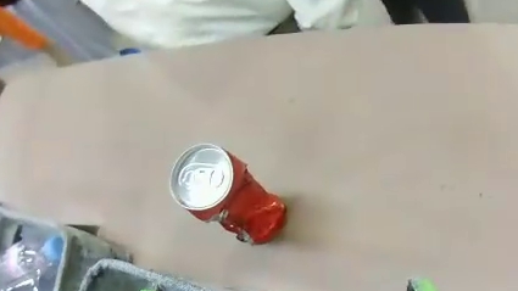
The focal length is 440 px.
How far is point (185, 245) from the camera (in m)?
0.464
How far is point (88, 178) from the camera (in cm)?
60.8
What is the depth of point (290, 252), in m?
0.397
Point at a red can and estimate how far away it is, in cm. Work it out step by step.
Pixel: (215, 185)
Edge pixels: (211, 221), (246, 168)
Size in the image = √((246 − 211)² + (221 − 168)²) = 64 px
Physical size ≈ 4.8 cm
Distance from the camera = focal length × physical size / size in the image = 440 × 4.8 / 64 = 33.0 cm
